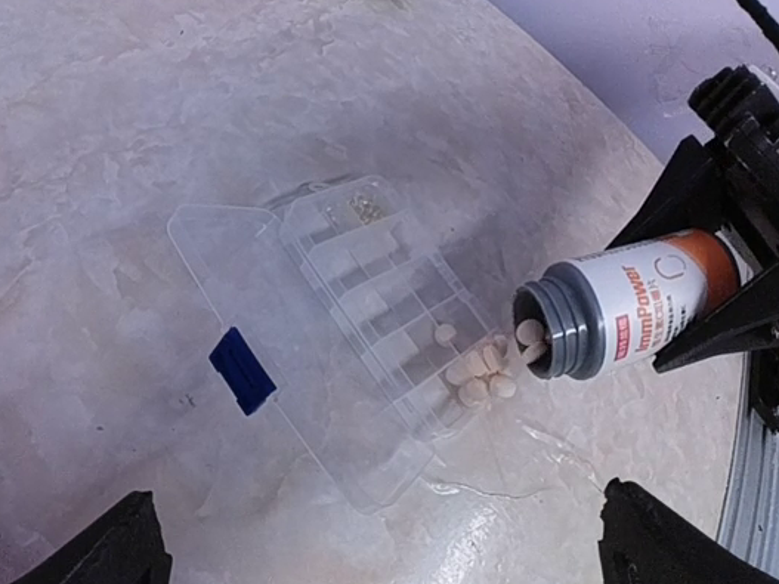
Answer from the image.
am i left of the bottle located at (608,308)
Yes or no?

yes

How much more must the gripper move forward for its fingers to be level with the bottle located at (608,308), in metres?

0.099 metres

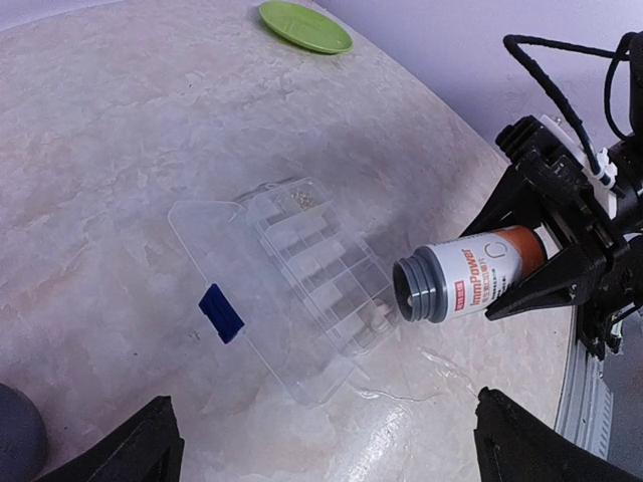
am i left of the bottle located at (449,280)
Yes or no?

yes

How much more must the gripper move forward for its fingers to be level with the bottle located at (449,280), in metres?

0.107 metres

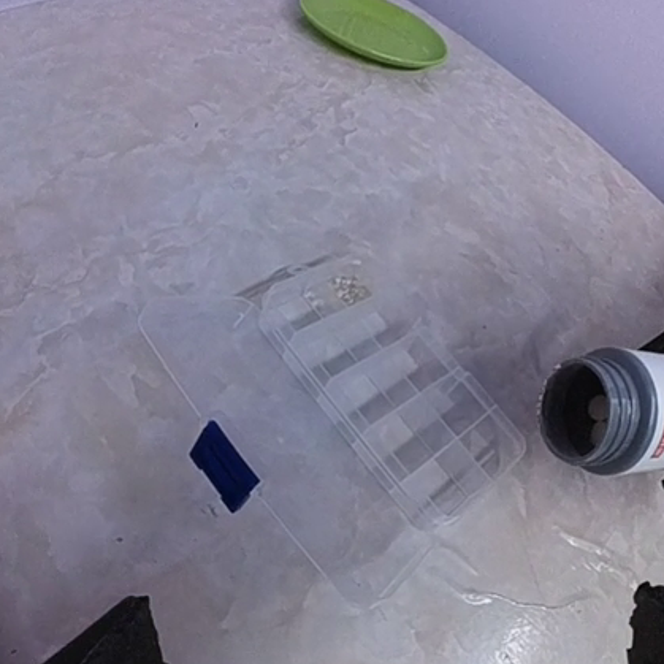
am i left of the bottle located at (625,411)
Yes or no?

yes

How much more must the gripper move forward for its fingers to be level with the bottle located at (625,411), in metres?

0.099 metres

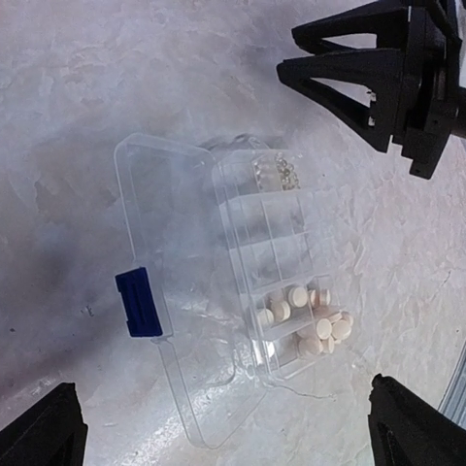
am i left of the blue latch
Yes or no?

no

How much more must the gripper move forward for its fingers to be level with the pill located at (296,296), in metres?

0.105 metres

